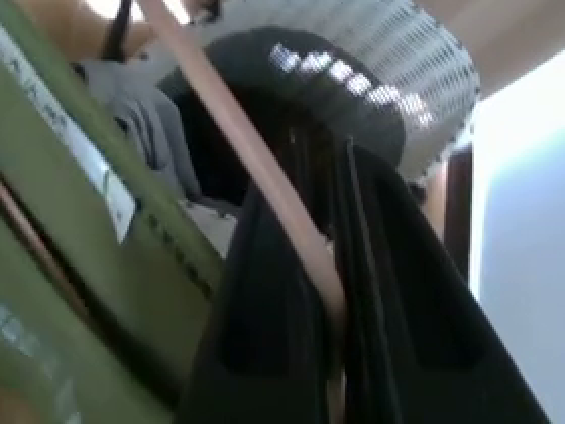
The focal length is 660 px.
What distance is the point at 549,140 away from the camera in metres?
1.040

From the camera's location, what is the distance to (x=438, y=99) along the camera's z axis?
2.819ft

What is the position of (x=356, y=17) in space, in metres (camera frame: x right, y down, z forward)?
(0.100, -0.256, 0.860)

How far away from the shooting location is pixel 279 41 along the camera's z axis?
0.904 metres

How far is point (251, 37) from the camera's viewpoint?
0.861m

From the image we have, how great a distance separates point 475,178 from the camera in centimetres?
118.0

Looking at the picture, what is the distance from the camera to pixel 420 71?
0.868m

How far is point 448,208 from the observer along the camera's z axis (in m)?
1.246

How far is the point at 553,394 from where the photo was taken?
935 mm

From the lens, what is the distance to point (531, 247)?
1.030 metres
